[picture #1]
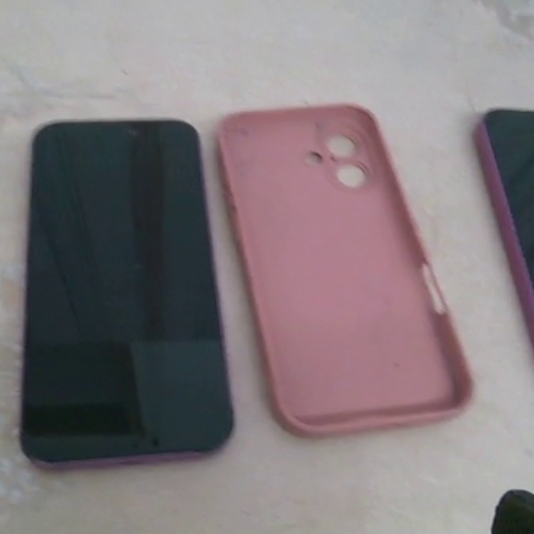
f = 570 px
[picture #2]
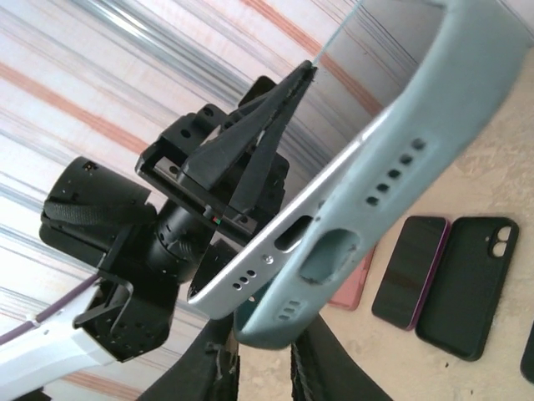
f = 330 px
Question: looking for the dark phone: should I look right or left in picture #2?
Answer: right

